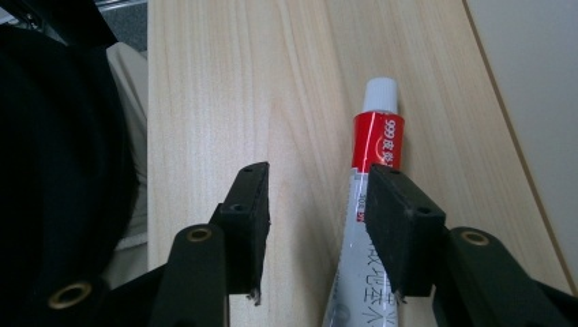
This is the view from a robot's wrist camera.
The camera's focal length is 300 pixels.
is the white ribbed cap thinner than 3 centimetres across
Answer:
Yes
